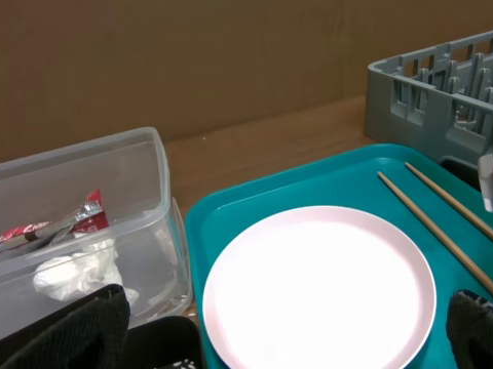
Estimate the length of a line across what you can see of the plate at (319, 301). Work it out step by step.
Real span ≈ 18.4 cm
Edges: (205, 287), (434, 287)
Span in pixels = 434 − 205 = 229 px
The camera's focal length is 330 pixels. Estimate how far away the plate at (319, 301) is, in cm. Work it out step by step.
Distance = focal length × real span ÷ span in pixels = 330 × 18.4 ÷ 229 = 26.5 cm
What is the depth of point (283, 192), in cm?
41.6
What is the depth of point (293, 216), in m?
0.346
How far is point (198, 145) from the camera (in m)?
0.565
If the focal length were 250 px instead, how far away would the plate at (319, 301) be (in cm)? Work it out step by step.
Distance = focal length × real span ÷ span in pixels = 250 × 18.4 ÷ 229 = 20.1 cm
